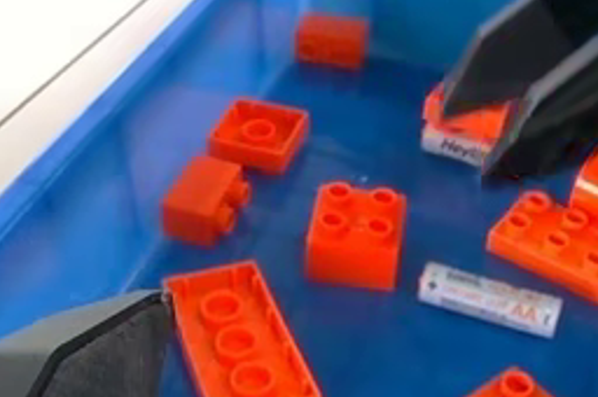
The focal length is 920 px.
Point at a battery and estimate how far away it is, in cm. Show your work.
Location: (491, 302)
Edge pixels: (419, 279), (556, 319)
Size in pixels = sqrt((556 - 419)**2 + (319 - 279)**2) = 143 px
Physical size ~ 4.4 cm
Depth = focal length * physical size / size in pixels = 920 * 4.4 / 143 = 28.3 cm
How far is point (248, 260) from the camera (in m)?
0.300
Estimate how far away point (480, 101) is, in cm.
31.0
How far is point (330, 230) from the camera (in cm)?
28.7
